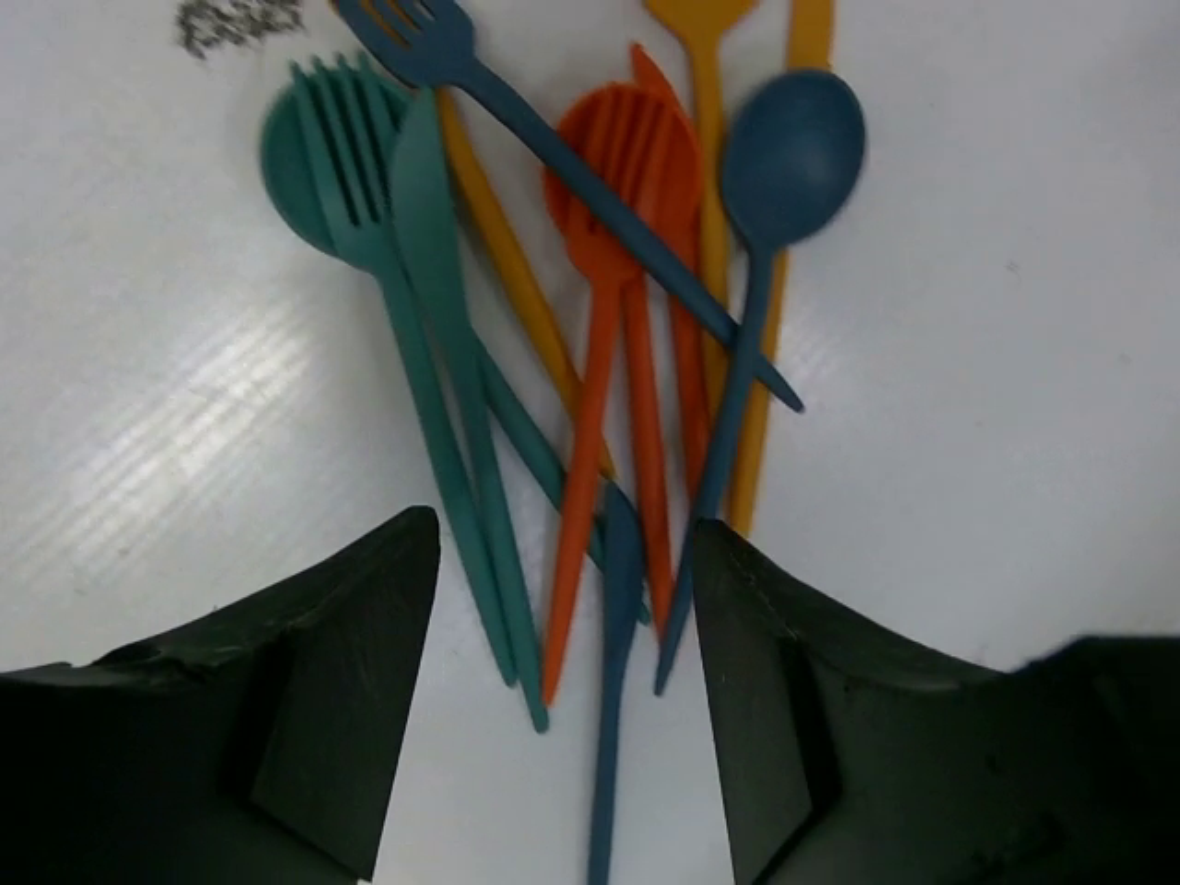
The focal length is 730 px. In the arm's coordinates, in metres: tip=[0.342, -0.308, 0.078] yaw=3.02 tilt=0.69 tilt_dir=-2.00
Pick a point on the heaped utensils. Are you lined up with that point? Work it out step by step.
Heaped utensils: pixel (627, 161)
Spot straight below the gripper: (518, 461)
Offset right in the image ~ 0.027 m
Offset up in the image ~ 0.080 m
Image right, in the arm's axes = (cos(yaw), sin(yaw)) = (cos(3.02), sin(3.02)) = (-0.993, 0.121)
Image up, in the arm's axes = (-sin(yaw), cos(yaw)) = (-0.121, -0.993)
Move = offset right * image right + offset up * image up = 0.027 * (-0.993, 0.121) + 0.080 * (-0.121, -0.993) = (-0.036, -0.076) m
New position = tip + move = (0.342, -0.308) + (-0.036, -0.076) = (0.306, -0.384) m
Length of the move = sqrt((-0.036)**2 + (-0.076)**2) = 0.084 m
Lined up (within 0.02 m)? 0.084 >= 0.02, so no
